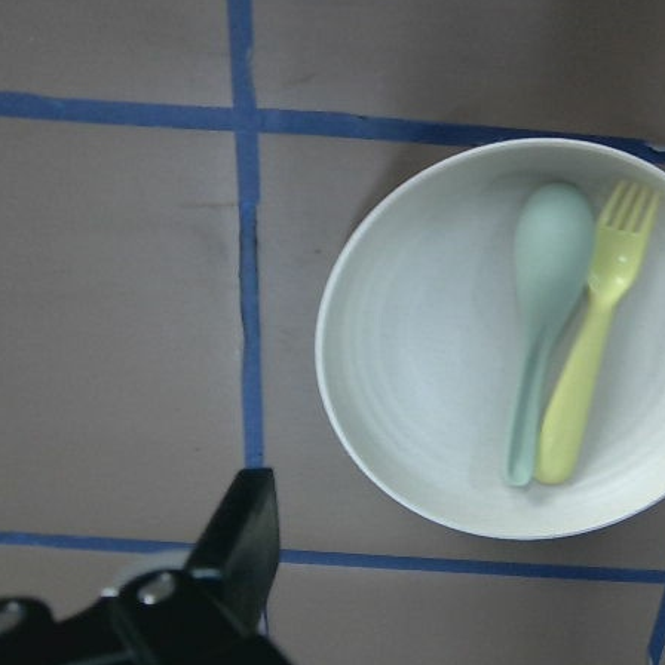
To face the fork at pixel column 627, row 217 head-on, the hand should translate 7.0 centimetres right and 4.8 centimetres up.
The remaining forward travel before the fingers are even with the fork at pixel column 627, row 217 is 16.0 centimetres.
